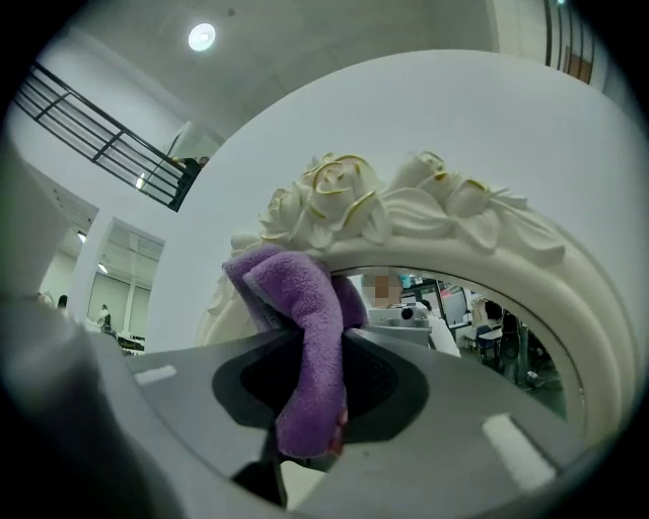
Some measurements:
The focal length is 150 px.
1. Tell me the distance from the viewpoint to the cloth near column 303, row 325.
Close to 91 mm.
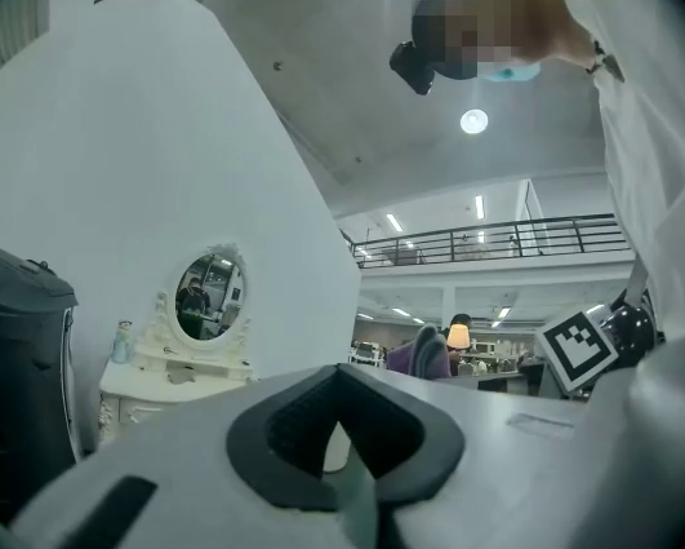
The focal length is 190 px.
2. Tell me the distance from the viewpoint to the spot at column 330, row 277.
Close to 2137 mm.
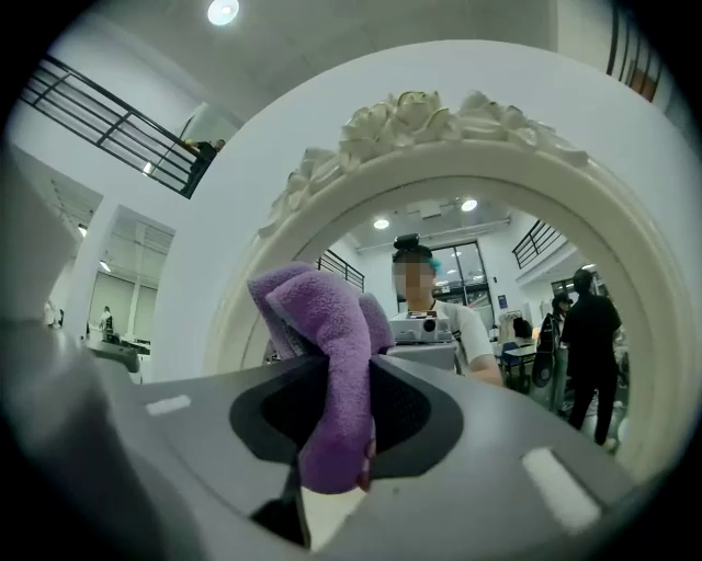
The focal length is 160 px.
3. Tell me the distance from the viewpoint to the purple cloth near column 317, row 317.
Close to 104 mm.
